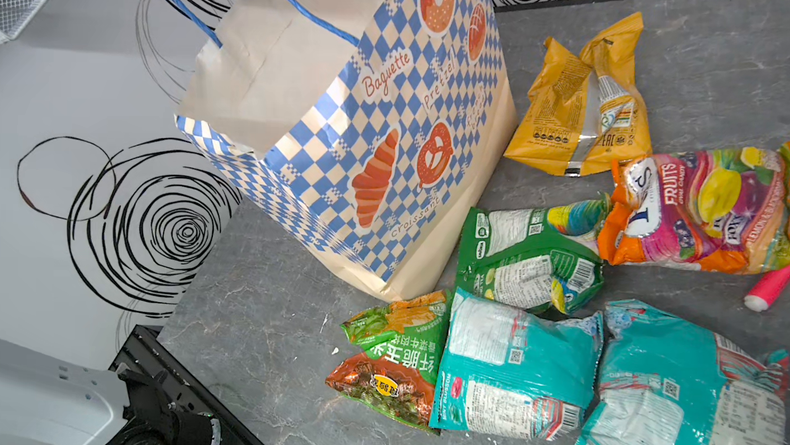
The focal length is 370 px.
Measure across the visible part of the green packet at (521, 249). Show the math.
Real span ≈ 14.8 cm
Edge pixels: (460, 243), (599, 257)
Apparent span = √((599 - 460)² + (257 - 243)²) = 140 px
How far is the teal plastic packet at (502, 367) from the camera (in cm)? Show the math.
Real span ≈ 13.2 cm
Edge pixels: (442, 357), (593, 383)
Apparent span = √((593 - 442)² + (383 - 357)²) = 153 px
Distance = focal length · real span / apparent span = 370 · 13.2 / 153 = 31.9 cm
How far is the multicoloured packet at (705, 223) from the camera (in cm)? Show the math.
Real span ≈ 10.4 cm
Edge pixels: (699, 151), (710, 270)
Apparent span = √((710 - 699)² + (270 - 151)²) = 120 px
Distance = focal length · real span / apparent span = 370 · 10.4 / 120 = 32.1 cm
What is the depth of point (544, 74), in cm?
44.9
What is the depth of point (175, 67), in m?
0.639
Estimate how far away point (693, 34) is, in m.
0.438
